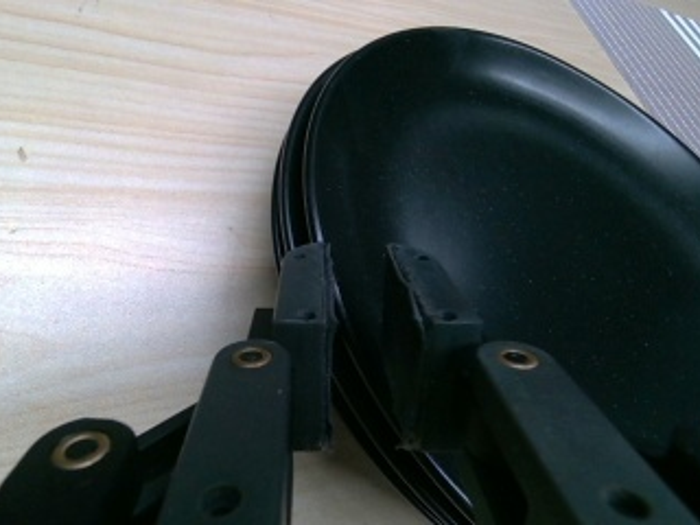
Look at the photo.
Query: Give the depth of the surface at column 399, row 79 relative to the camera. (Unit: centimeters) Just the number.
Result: 18.7
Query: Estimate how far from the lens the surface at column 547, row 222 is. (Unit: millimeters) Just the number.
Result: 211
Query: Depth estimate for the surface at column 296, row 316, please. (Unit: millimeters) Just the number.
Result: 77
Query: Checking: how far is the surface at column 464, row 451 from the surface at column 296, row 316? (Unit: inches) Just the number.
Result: 1.4
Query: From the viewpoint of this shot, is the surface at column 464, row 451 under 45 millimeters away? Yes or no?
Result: no
